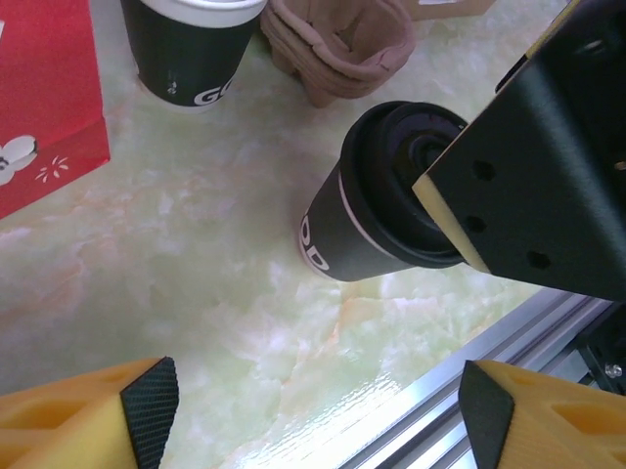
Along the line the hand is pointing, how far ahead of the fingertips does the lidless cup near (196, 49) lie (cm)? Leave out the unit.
16
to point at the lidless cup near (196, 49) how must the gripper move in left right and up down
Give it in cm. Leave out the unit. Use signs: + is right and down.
-7, -6
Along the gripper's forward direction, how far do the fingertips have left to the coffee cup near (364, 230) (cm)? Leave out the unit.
9
